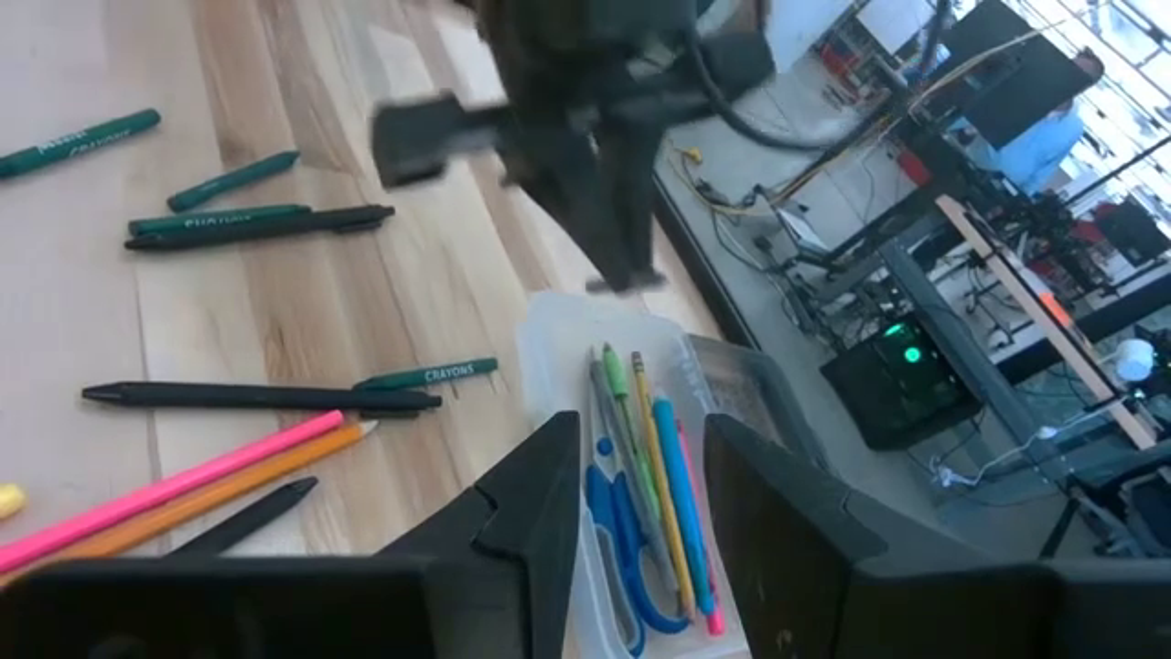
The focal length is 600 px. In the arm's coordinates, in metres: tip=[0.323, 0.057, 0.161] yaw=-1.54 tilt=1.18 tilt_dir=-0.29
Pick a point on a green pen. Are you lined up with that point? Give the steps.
Green pen: pixel (79, 143)
Spot straight below the gripper: (317, 639)
Offset right in the picture ≈ -0.162 m
Offset up in the picture ≈ 0.183 m
Picture right, in the arm's axes = (cos(yaw), sin(yaw)) = (cos(-1.54), sin(-1.54)) = (0.031, -1.000)
Picture up, in the arm's axes = (-sin(yaw), cos(yaw)) = (1.000, 0.031)
Move = offset right × picture right + offset up × picture up = -0.162 × (0.031, -1.000) + 0.183 × (1.000, 0.031) = (0.178, 0.168) m
Target = tip + move = (0.323, 0.057) + (0.178, 0.168) = (0.501, 0.225) m
Length of the move = √(0.178² + 0.168²) = 0.245 m
Lined up (within 0.02 m)? 0.245 ≥ 0.02, so no
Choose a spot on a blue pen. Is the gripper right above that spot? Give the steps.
Blue pen: pixel (665, 412)
Spot straight below the gripper: (317, 639)
Offset right in the picture ≈ 0.175 m
Offset up in the picture ≈ 0.160 m
Picture right, in the arm's axes = (cos(yaw), sin(yaw)) = (cos(-1.54), sin(-1.54)) = (0.031, -1.000)
Picture up, in the arm's axes = (-sin(yaw), cos(yaw)) = (1.000, 0.031)
Move = offset right × picture right + offset up × picture up = 0.175 × (0.031, -1.000) + 0.160 × (1.000, 0.031) = (0.165, -0.170) m
Target = tip + move = (0.323, 0.057) + (0.165, -0.170) = (0.488, -0.113) m
Length of the move = √(0.165² + (-0.170)²) = 0.237 m
Lined up (within 0.02 m)? 0.237 ≥ 0.02, so no
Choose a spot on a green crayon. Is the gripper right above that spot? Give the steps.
Green crayon: pixel (216, 218)
Spot straight below the gripper: (317, 639)
Offset right in the picture ≈ -0.101 m
Offset up in the picture ≈ 0.172 m
Picture right, in the arm's axes = (cos(yaw), sin(yaw)) = (cos(-1.54), sin(-1.54)) = (0.031, -1.000)
Picture up, in the arm's axes = (-sin(yaw), cos(yaw)) = (1.000, 0.031)
Move = offset right × picture right + offset up × picture up = -0.101 × (0.031, -1.000) + 0.172 × (1.000, 0.031) = (0.169, 0.106) m
Target = tip + move = (0.323, 0.057) + (0.169, 0.106) = (0.492, 0.163) m
Length of the move = √(0.169² + 0.106²) = 0.199 m
Lined up (within 0.02 m)? 0.199 ≥ 0.02, so no
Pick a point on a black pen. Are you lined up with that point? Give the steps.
Black pen: pixel (343, 220)
Spot straight below the gripper: (317, 639)
Offset right in the picture ≈ -0.049 m (measured in the arm's xy plane; from this camera angle, the point appears right of the landing spot)
Offset up in the picture ≈ 0.212 m
Picture right, in the arm's axes = (cos(yaw), sin(yaw)) = (cos(-1.54), sin(-1.54)) = (0.031, -1.000)
Picture up, in the arm's axes = (-sin(yaw), cos(yaw)) = (1.000, 0.031)
Move = offset right × picture right + offset up × picture up = -0.049 × (0.031, -1.000) + 0.212 × (1.000, 0.031) = (0.210, 0.056) m
Target = tip + move = (0.323, 0.057) + (0.210, 0.056) = (0.533, 0.113) m
Length of the move = √(0.210² + 0.056²) = 0.217 m
Lined up (within 0.02 m)? 0.217 ≥ 0.02, so no
